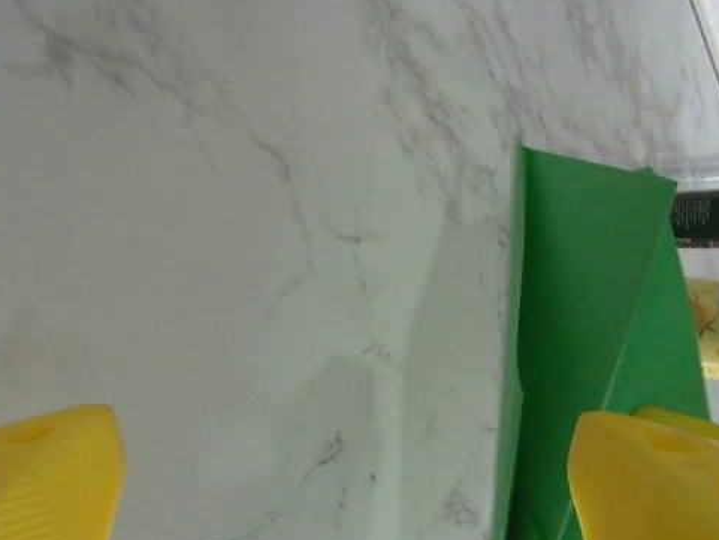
Question: Which one is less deep in the scene, the surface at 75,217 or the surface at 299,458?
Answer: It's the surface at 75,217.

Question: Work out how far the surface at 38,425 is from the camera's viewpoint.
Answer: Estimated at 3.2 inches.

Question: Compute the norm of the vector from the surface at 38,425 to the surface at 75,217.
Answer: It's about 2.5 inches.

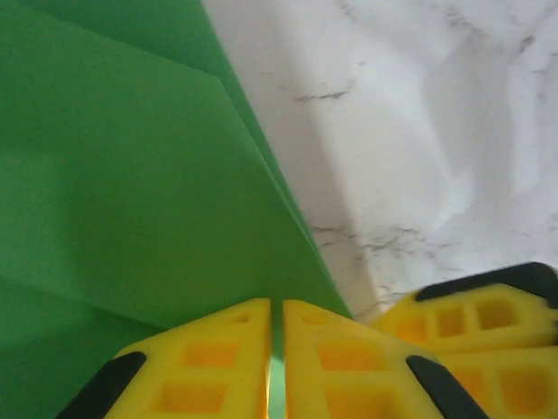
Question: Which one is less deep in the scene, the surface at 160,280 or the surface at 543,178?
Answer: It's the surface at 160,280.

Question: Work out how far the surface at 300,40 is from the camera's viewpoint.
Answer: Estimated at 3.4 inches.

Question: Compute the norm of the vector from the surface at 300,40 to the surface at 431,342.
Answer: It's about 3.5 inches.

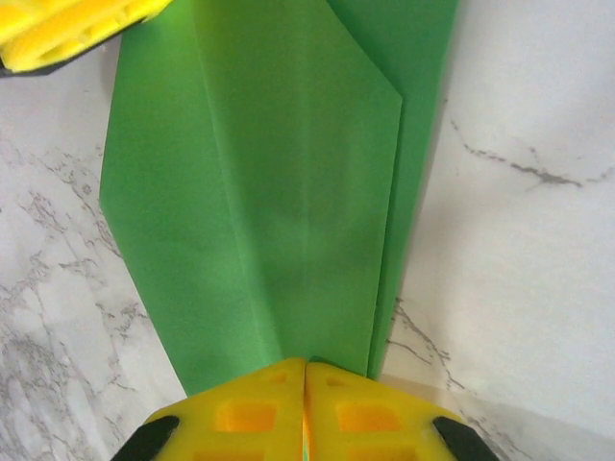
Question: Which one is less deep in the scene, the surface at 126,343 or the surface at 428,135?
Answer: It's the surface at 428,135.

Question: Work out how far the surface at 317,114 is from the camera's viewpoint.
Answer: Estimated at 3.1 inches.

Question: Compute the norm of the vector from the surface at 126,343 to the surface at 185,221.
Answer: It's about 2.4 inches.

